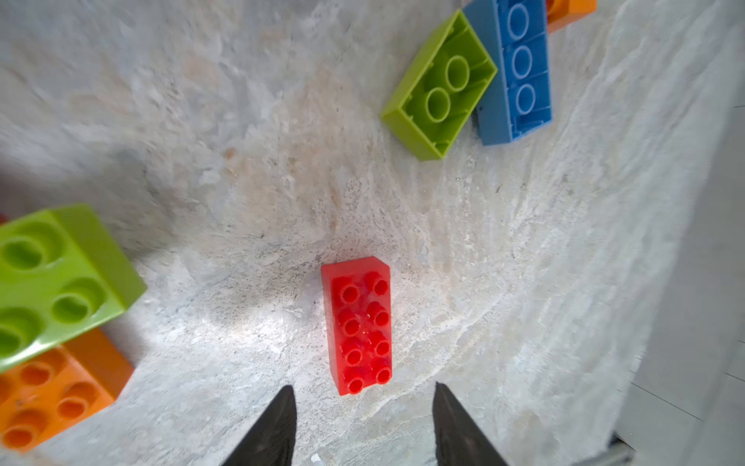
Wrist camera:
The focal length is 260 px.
Prompt: Tapping the lime brick at pixel (71, 282) on its right side as the camera sees it: will that move the lime brick at pixel (71, 282) away from the blue brick at pixel (513, 109)?
Response: yes

Prompt: If the orange lego brick at pixel (63, 385) tows the blue brick at pixel (513, 109) behind it, which way is the pair heading in the image, right or left?
Response: left

Prompt: Turn the image a quarter turn anticlockwise: which of the orange lego brick at pixel (63, 385) or the lime brick at pixel (71, 282) is then nearer the right-hand edge?
Response: the orange lego brick

